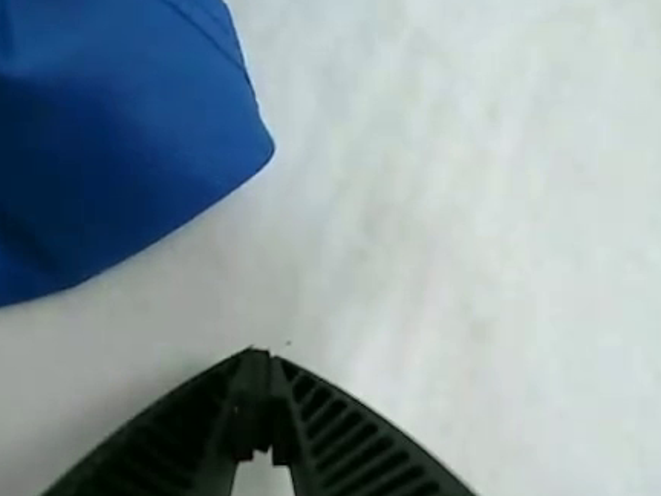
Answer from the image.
Input: the depth at the surface at (54, 320)?
Output: about 14.2 centimeters
Input: Estimate the distance from the camera to the surface at (72, 208).
Output: about 12.3 centimeters
Input: Estimate the distance that separates the surface at (72, 208) and the surface at (498, 42).
Output: about 8.7 centimeters
Input: Please report the distance between the lens and the surface at (136, 135).
Output: about 11.5 centimeters
